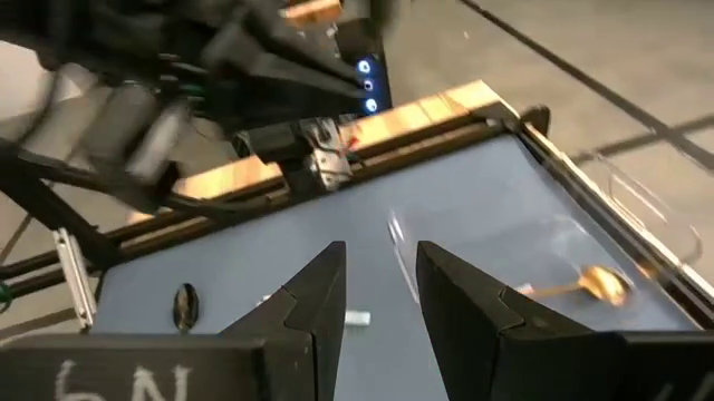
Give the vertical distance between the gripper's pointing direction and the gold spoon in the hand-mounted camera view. 17.0 cm down
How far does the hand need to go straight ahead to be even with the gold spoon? 24.5 cm
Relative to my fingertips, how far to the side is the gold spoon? 26.1 cm to the right
